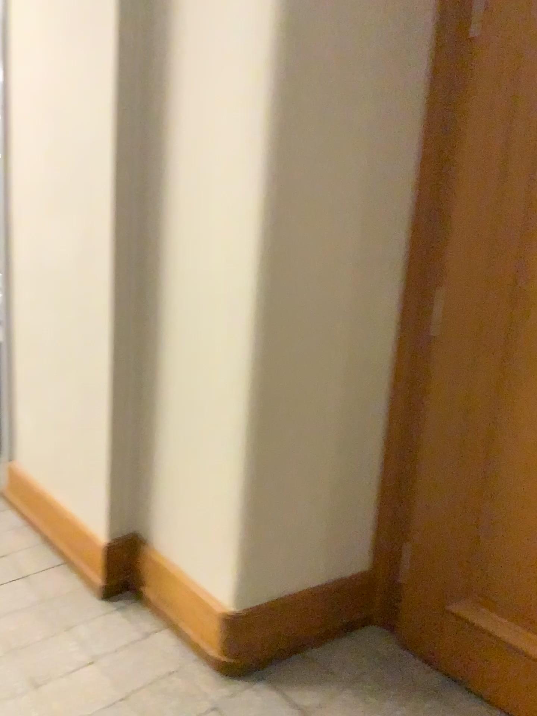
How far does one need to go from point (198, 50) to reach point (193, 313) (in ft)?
2.64

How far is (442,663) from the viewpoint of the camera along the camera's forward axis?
6.62 feet

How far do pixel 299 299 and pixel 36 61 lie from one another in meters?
1.50

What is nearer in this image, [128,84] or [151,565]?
[128,84]

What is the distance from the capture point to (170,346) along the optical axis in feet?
6.71

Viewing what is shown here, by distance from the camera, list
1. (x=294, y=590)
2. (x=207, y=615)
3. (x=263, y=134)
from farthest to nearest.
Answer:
(x=294, y=590) → (x=207, y=615) → (x=263, y=134)

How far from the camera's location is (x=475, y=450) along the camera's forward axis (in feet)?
6.10

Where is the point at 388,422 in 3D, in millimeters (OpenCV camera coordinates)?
(439, 261, 2146)

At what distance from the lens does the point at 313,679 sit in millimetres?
1984

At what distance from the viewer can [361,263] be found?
1.99 metres

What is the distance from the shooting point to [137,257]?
2.17 meters

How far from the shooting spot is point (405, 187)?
2012 millimetres

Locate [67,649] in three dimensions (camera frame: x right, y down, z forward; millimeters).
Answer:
(-683, 1019, 2023)

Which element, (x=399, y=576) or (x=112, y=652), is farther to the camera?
(x=399, y=576)

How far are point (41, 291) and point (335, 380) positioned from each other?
1320 millimetres

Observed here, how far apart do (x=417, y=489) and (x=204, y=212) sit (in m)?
1.17

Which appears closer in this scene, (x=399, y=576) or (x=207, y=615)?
(x=207, y=615)

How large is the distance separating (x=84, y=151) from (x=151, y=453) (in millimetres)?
1116

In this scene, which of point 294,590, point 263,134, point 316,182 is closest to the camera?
point 263,134

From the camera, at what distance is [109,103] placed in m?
2.03

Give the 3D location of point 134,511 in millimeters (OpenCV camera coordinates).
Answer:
(-526, 638, 2342)

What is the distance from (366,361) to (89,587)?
1411 millimetres

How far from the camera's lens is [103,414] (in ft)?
7.26
